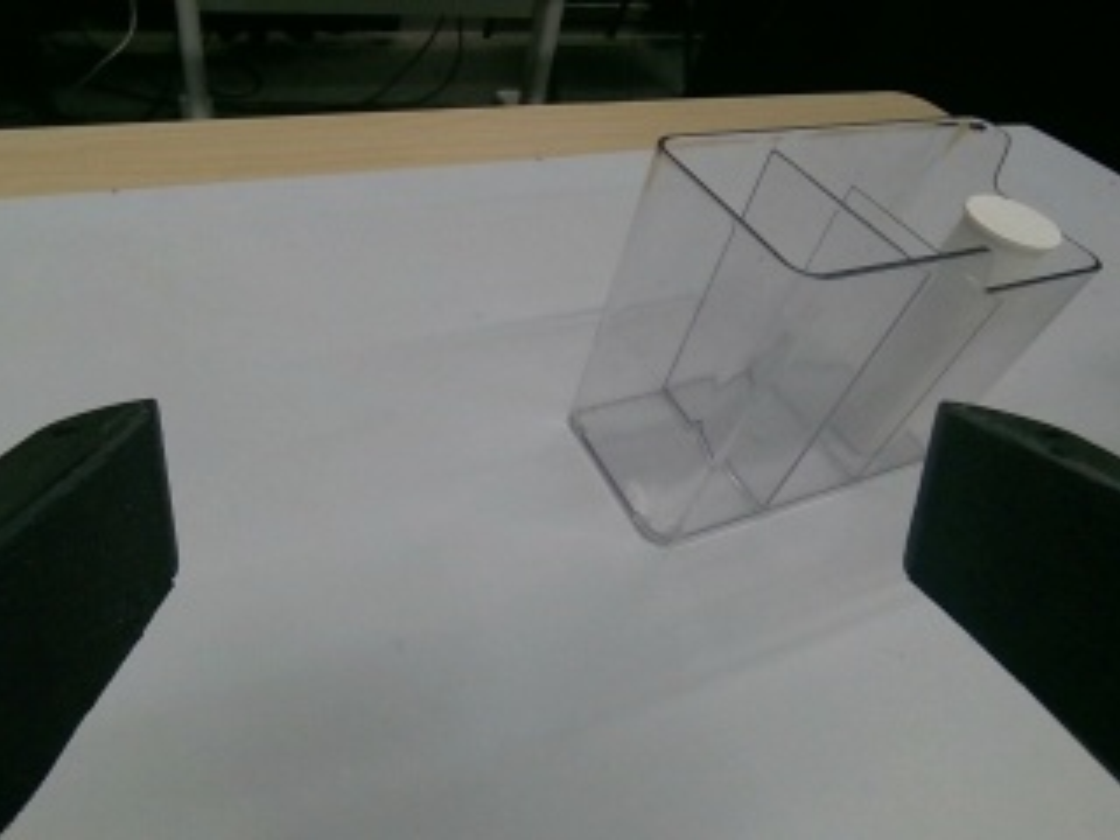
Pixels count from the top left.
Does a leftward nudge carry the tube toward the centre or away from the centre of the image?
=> Toward the centre.
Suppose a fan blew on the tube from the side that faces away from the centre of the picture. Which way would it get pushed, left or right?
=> Left.
